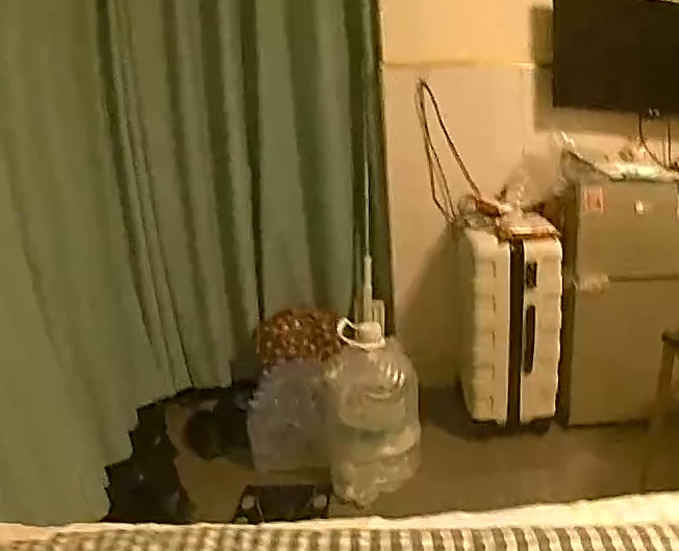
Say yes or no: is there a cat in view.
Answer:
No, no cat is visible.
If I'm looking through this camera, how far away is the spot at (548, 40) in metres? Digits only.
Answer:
1.97
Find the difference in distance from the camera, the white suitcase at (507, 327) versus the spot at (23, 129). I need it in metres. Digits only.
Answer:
0.30
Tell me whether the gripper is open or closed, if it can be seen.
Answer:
The gripper can't be clearly seen in this photo, so I can't tell whether it is open or closed.
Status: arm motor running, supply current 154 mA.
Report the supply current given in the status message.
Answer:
The supply current is 154 mA.
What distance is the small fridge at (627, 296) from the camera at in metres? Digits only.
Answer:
1.78
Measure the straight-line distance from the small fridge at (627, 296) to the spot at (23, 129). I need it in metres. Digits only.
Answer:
1.73
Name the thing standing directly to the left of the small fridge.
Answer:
A white suitcase is standing directly to the left of the small fridge.
